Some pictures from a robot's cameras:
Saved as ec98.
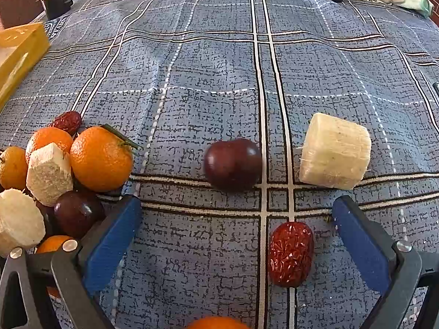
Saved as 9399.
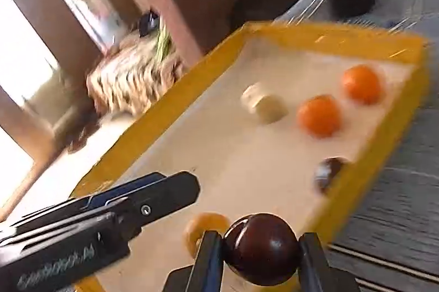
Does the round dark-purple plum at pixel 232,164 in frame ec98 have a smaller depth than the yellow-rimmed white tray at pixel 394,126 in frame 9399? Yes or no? yes
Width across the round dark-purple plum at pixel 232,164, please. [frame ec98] 1.2 in
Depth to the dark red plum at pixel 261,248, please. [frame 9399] 4.3 in
